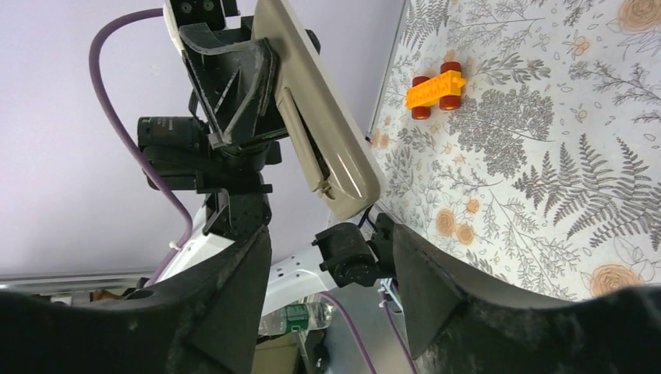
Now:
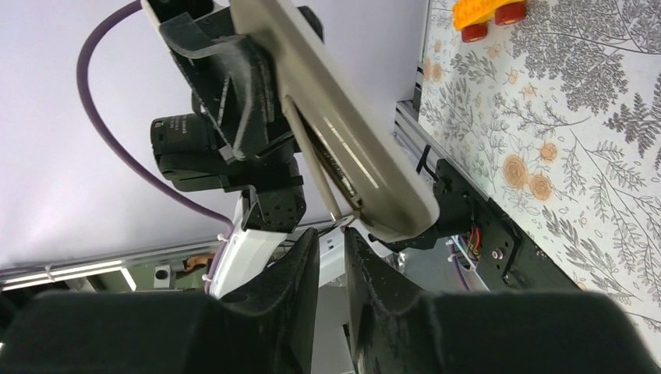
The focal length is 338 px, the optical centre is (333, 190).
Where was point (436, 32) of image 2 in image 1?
[388, 110]
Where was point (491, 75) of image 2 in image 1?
[431, 146]
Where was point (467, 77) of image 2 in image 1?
[411, 146]
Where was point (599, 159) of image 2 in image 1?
[509, 211]
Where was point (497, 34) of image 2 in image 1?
[438, 117]
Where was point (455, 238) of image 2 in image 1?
[388, 283]
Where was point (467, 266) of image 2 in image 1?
[397, 311]
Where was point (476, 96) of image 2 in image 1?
[417, 161]
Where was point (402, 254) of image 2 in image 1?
[331, 305]
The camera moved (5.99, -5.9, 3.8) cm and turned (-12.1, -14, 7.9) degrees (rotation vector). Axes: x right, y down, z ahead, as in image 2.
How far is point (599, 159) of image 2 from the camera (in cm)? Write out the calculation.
Same point in image 1: (509, 211)
Lens distortion: small
With the camera's turn undone = (509, 211) rotated by (12.1, 14, -7.9) degrees = (633, 100)
Shift in y = 100 - 159 = -59 px
Pixels from centre = 100 - 190 = -90 px
Depth = (focal length * move down - pixels from centre * move ahead) / shift = (338 * (-5.9) - (-90) * 3.8) / (-59) = (-1994.2 - (-342)) / (-59) = -1652.2 / (-59) = 28.0 cm
